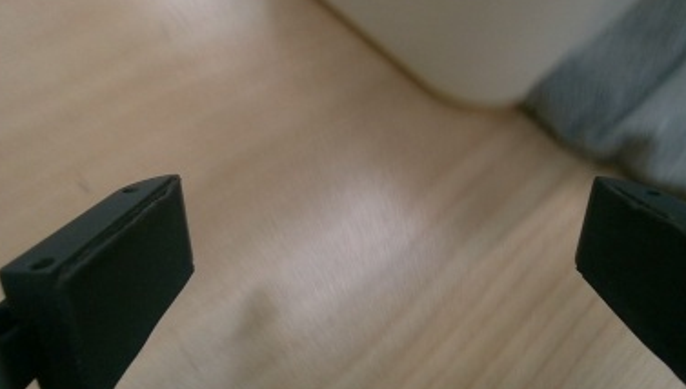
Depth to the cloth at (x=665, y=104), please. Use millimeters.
129 millimeters.
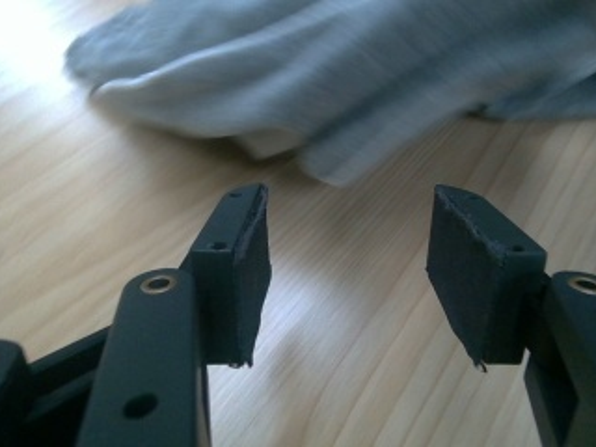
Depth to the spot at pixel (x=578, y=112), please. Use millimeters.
196 millimeters.
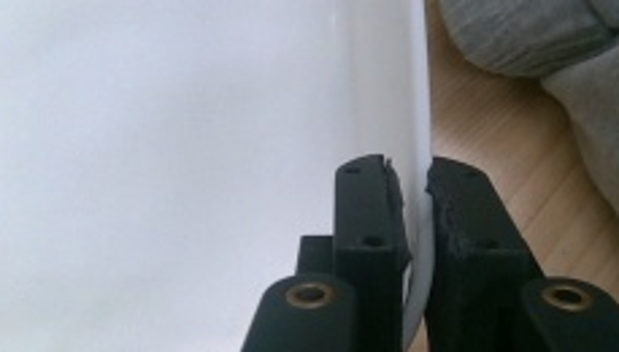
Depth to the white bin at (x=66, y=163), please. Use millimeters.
207 millimeters.
